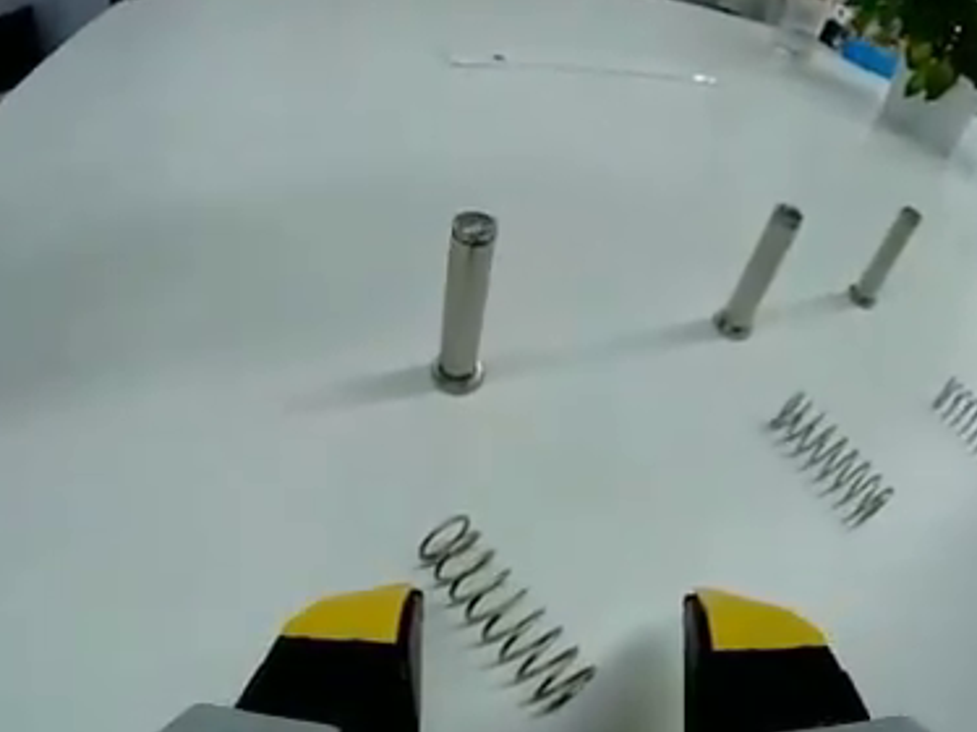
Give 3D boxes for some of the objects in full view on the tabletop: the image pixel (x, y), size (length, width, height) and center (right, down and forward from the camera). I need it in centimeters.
- metal pin: [458, 369], [1.4, 0.9, 5.9], [-0.7, -1.4, 15.7] cm

